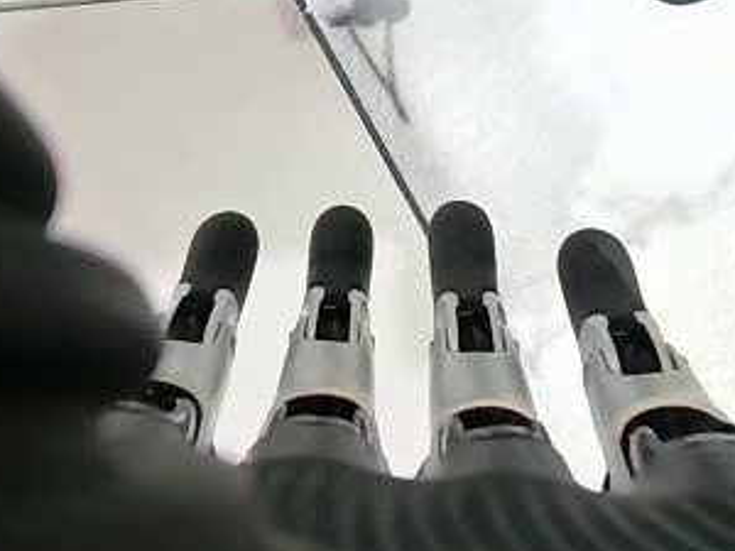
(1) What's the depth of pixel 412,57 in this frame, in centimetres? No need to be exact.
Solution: 56 centimetres
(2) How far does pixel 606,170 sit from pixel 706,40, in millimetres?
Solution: 113 millimetres
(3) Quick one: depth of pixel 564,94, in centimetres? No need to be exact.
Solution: 55 centimetres
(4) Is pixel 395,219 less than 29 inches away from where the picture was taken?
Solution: Yes
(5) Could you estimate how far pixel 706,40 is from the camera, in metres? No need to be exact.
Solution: 0.52 metres
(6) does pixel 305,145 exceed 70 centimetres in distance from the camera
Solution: No
